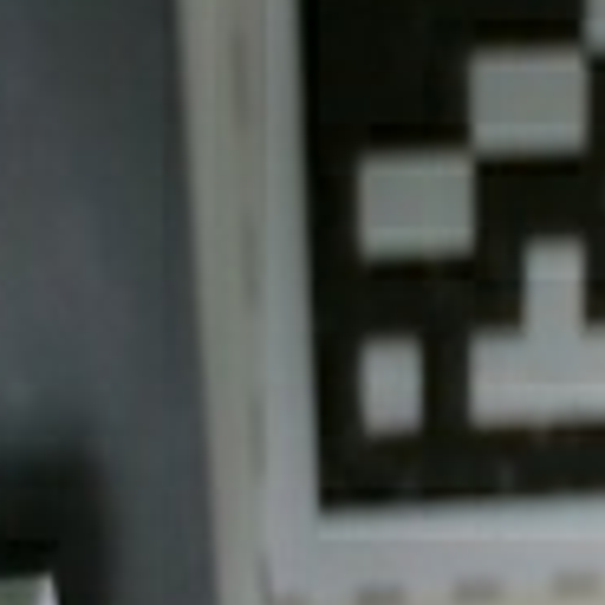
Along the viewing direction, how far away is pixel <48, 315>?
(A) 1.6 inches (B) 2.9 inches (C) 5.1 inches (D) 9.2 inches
D
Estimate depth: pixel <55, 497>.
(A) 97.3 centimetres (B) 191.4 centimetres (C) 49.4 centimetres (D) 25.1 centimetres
D
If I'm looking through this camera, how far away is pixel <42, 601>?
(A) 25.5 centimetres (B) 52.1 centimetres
A
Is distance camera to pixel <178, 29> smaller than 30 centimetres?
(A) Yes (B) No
A
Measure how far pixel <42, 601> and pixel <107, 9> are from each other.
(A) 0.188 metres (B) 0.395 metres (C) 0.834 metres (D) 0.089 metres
D
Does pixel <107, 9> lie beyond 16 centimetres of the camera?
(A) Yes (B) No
A
